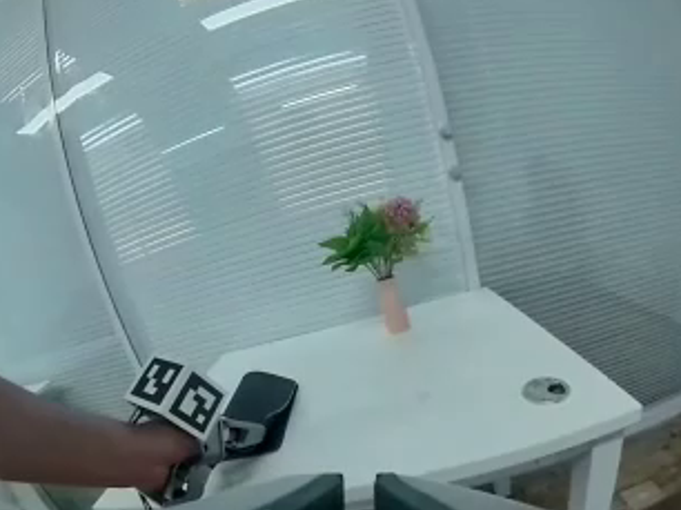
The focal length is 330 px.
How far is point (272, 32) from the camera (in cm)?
74.9
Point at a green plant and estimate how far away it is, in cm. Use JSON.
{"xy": [390, 232], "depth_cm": 71.5}
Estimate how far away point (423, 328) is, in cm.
77.6
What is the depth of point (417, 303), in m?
0.952
